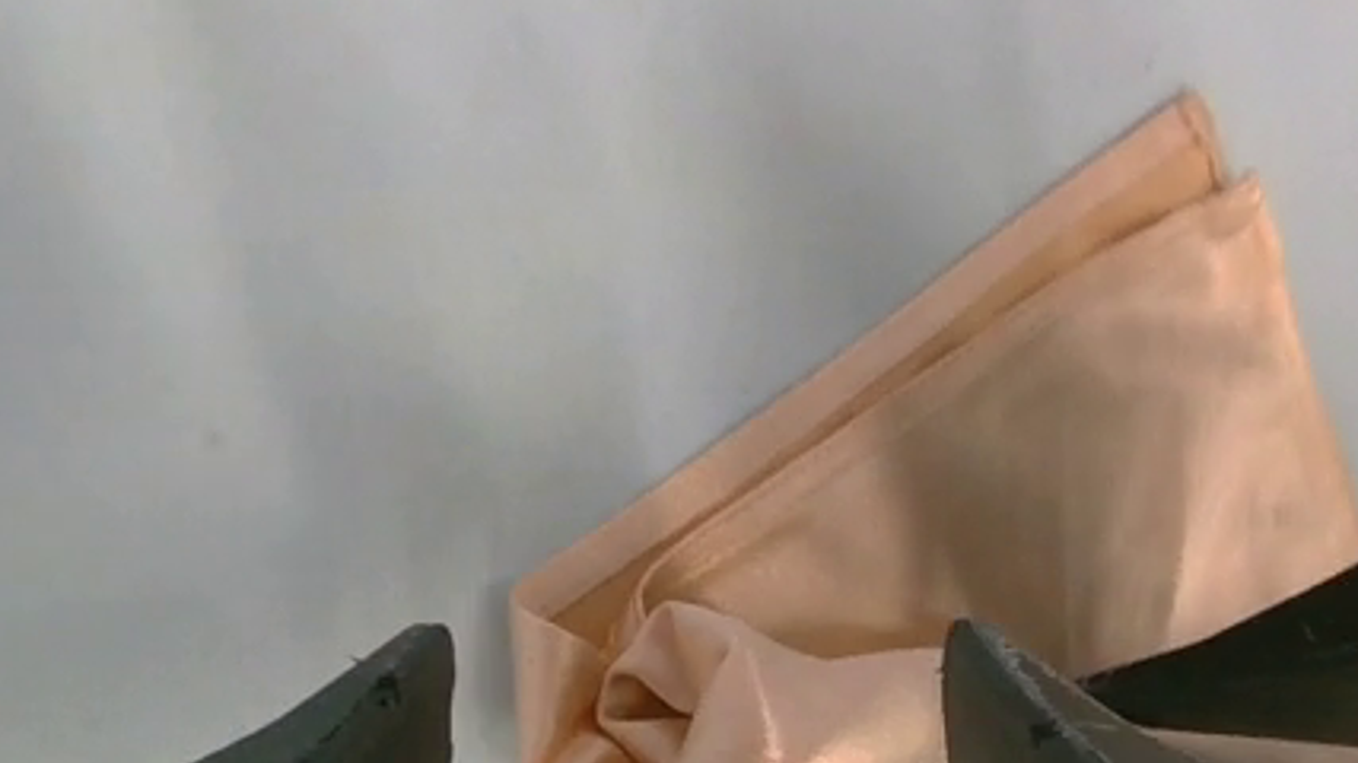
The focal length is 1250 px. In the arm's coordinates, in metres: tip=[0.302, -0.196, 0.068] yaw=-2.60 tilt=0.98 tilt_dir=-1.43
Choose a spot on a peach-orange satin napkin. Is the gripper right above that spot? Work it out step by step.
Peach-orange satin napkin: at (1076, 449)
Spot straight below the gripper: (560, 623)
Error right in the picture ≈ 0.109 m
Error up in the picture ≈ 0.028 m
Picture right, in the arm's axes = (cos(yaw), sin(yaw)) = (cos(-2.60), sin(-2.60)) = (-0.857, -0.516)
Picture up, in the arm's axes = (-sin(yaw), cos(yaw)) = (0.516, -0.857)
Move = error right · picture right + error up · picture up = 0.109 · (-0.857, -0.516) + 0.028 · (0.516, -0.857) = (-0.079, -0.080) m
New position = tip + move = (0.302, -0.196) + (-0.079, -0.080) = (0.223, -0.276) m
Distance to move = √((-0.079)² + (-0.080)²) = 0.112 m
Lined up (within 0.02 m)? 0.112 ≥ 0.02, so no
